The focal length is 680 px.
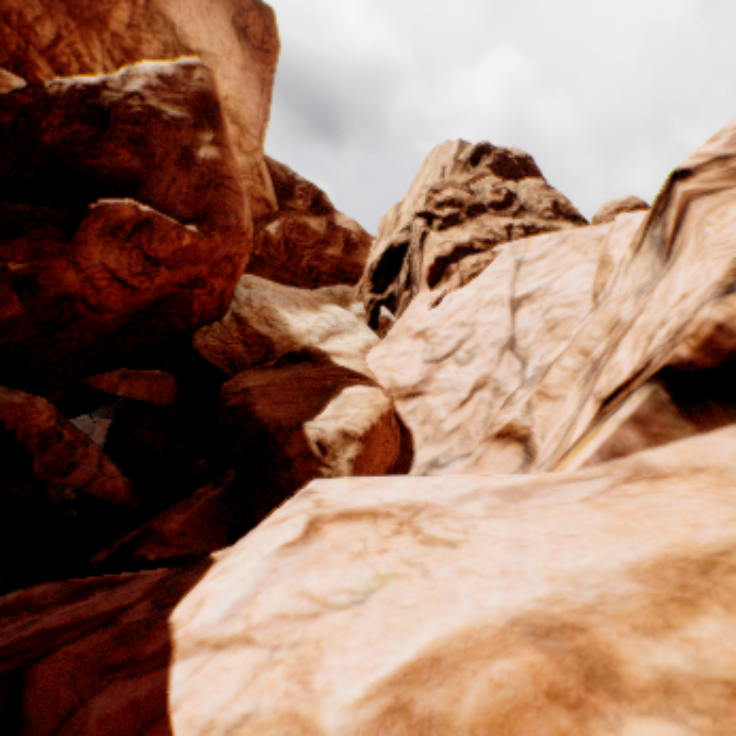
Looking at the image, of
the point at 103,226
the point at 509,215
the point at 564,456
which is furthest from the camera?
the point at 509,215

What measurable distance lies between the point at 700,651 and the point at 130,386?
27.9 m

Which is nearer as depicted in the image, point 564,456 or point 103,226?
point 564,456

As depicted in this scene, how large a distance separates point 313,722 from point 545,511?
2.57 meters

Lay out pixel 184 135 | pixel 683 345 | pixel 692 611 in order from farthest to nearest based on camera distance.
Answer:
pixel 184 135
pixel 683 345
pixel 692 611

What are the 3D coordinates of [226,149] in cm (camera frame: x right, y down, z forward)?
(-507, -798, 2548)

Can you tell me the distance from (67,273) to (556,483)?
19.3 m

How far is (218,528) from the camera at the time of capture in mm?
23830

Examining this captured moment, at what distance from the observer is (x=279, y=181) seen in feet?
202

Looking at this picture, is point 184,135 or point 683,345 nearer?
point 683,345

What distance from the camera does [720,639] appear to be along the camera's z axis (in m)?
3.87

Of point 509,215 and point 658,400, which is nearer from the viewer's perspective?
point 658,400

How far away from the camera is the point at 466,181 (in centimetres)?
4041

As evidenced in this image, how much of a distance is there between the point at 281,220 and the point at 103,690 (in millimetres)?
40270

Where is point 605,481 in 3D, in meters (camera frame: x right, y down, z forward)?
(2.08, 0.99, 5.77)

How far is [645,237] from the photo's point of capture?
9.59 m

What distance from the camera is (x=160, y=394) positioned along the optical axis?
2956 cm

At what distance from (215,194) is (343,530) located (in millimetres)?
20789

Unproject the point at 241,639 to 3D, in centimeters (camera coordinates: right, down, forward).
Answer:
(-86, 188, 475)

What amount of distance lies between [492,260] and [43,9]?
2652 centimetres

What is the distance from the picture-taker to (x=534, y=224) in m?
31.3

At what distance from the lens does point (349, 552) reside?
5.58 meters

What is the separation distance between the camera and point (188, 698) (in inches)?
172
